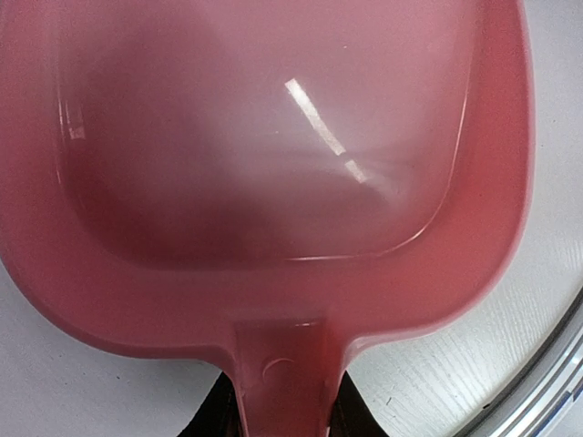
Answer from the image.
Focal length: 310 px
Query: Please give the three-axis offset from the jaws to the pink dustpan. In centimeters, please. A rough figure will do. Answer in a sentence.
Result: Head 0 cm left, 6 cm up and 2 cm forward.
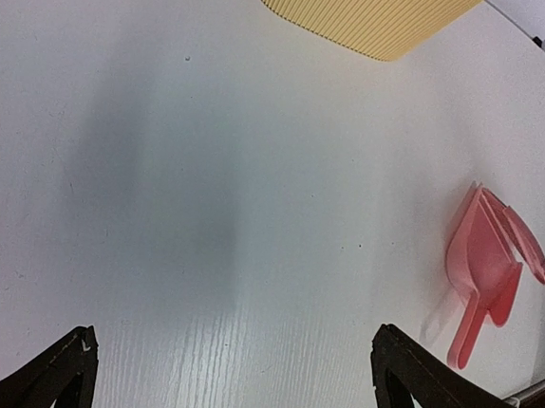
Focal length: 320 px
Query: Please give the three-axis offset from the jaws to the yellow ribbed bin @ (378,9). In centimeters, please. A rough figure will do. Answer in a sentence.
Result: Head 13 cm right, 13 cm up and 22 cm forward.
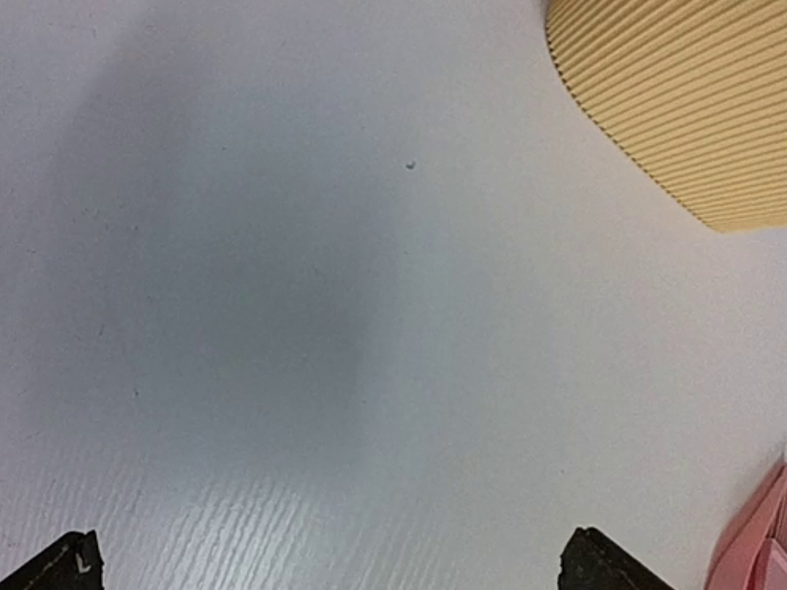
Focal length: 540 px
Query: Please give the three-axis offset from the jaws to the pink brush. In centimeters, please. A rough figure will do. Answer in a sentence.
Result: Head 29 cm right, 20 cm down and 8 cm forward.
